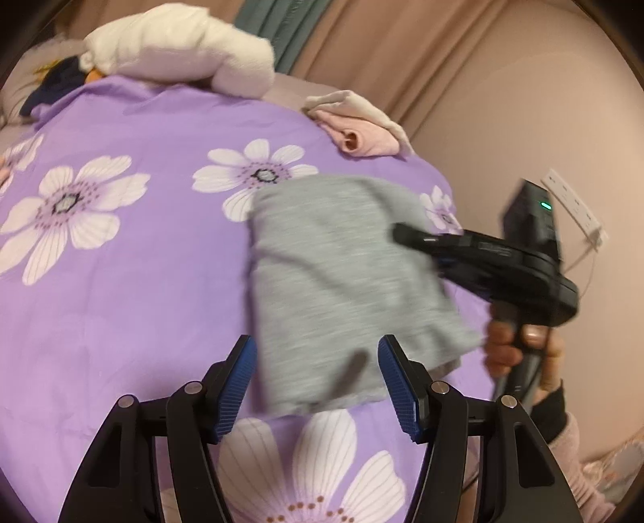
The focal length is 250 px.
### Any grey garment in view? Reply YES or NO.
YES.

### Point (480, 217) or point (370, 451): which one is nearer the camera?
Point (370, 451) is nearer the lens.

